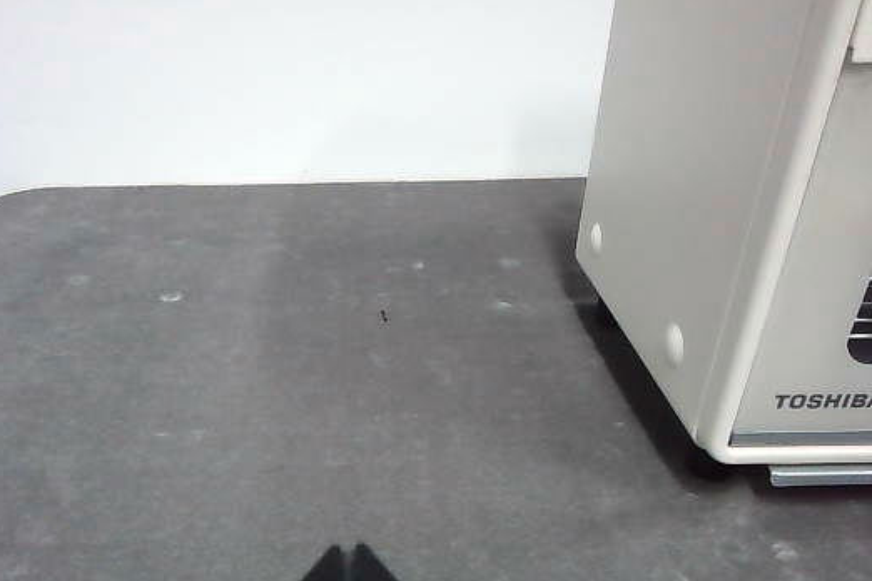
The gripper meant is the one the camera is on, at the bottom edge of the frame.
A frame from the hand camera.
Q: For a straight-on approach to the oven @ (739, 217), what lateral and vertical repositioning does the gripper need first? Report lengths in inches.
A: right: 5.5 and up: 1.2
